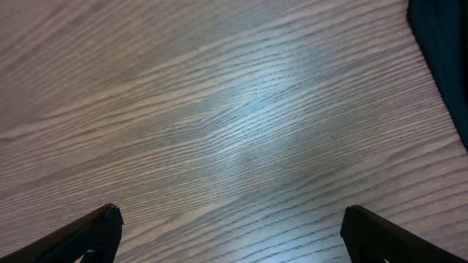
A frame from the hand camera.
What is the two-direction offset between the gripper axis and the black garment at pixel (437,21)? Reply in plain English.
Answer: Needs 17.9 cm to the right and 7.3 cm up to point at the black garment.
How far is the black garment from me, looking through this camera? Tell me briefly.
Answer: Estimated at 20.6 cm.
